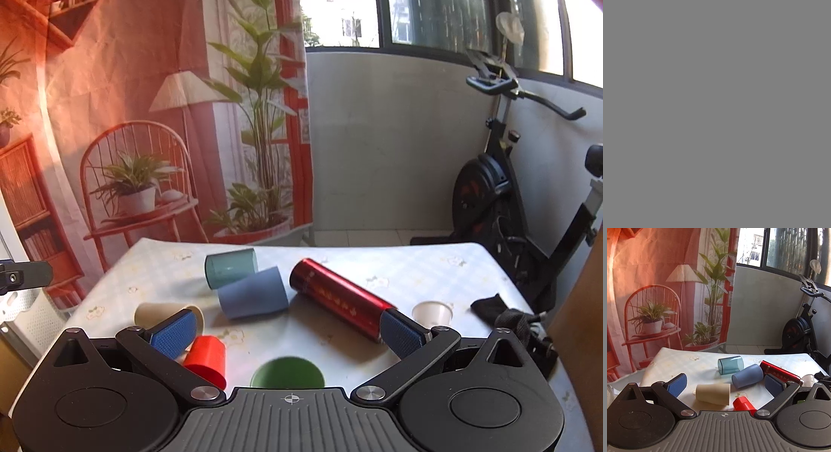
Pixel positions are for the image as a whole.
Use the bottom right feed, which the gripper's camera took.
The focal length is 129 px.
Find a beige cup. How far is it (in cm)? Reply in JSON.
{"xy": [713, 394], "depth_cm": 36.6}
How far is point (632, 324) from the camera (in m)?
0.672
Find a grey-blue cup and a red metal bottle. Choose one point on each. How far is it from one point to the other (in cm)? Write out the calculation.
Grey-blue cup: at (747, 375), depth: about 45.4 cm
Red metal bottle: at (780, 373), depth: about 47.9 cm
Gap in the image plane: about 14.1 cm
Depth gap = 47.9 - 45.4 = 2.5 cm
Straight-line distance = sqrt(gap in the image plane^2 + depth gap^2) = sqrt(14.1^2 + 2.5^2) = 14.3 cm
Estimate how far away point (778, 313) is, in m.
1.572
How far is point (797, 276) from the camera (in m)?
1.401
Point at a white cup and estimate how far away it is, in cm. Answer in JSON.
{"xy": [808, 379], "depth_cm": 45.0}
